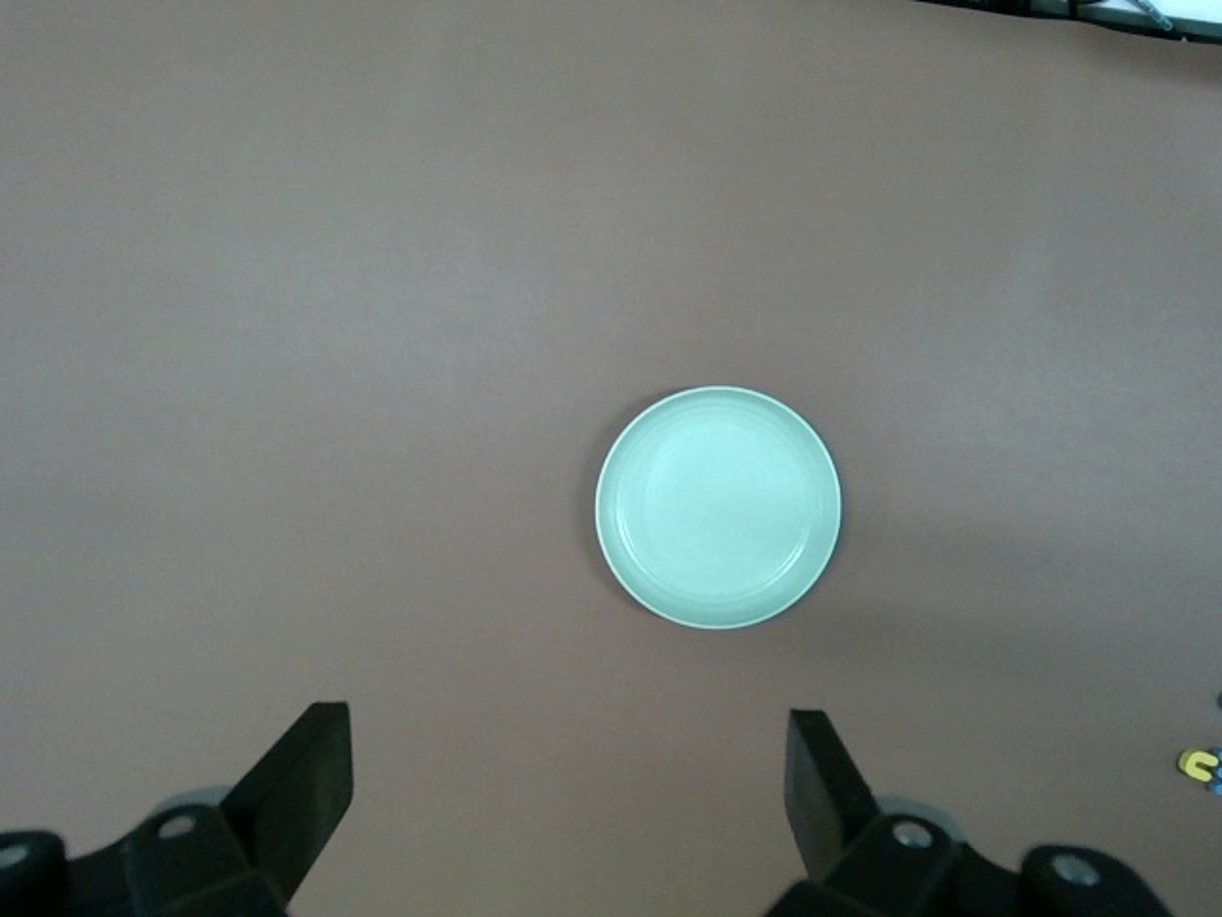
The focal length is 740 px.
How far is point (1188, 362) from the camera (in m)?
0.61
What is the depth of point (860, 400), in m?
0.62
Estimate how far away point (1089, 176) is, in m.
0.60
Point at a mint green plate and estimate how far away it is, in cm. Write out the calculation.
Position in the image: (718, 488)
Edge pixels: (596, 507), (839, 507)
Span in the image = 839 − 596 = 243 px
Physical span ≈ 19.9 cm
Depth = focal length × physical span ÷ span in the image = 740 × 19.9 ÷ 243 = 60.6 cm
